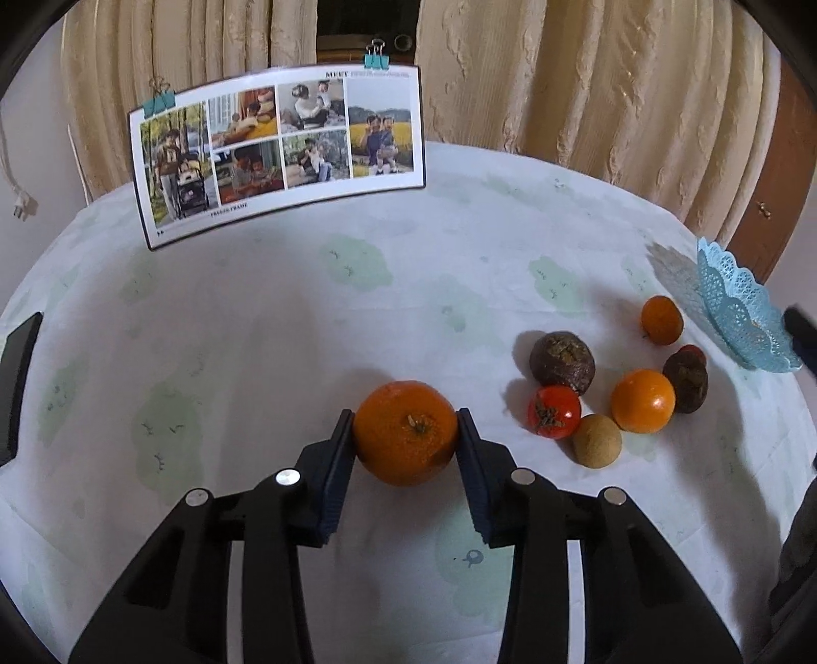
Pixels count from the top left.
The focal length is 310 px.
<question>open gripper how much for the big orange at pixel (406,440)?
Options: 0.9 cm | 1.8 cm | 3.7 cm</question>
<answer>3.7 cm</answer>
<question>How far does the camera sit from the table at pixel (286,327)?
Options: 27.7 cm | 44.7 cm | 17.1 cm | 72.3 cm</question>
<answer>17.1 cm</answer>
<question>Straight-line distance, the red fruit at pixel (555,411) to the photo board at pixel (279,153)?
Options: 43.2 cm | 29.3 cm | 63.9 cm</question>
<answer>29.3 cm</answer>
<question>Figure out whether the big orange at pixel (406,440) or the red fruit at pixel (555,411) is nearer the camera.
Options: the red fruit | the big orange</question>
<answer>the big orange</answer>
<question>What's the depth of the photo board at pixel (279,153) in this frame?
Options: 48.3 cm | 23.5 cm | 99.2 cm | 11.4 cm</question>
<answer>23.5 cm</answer>
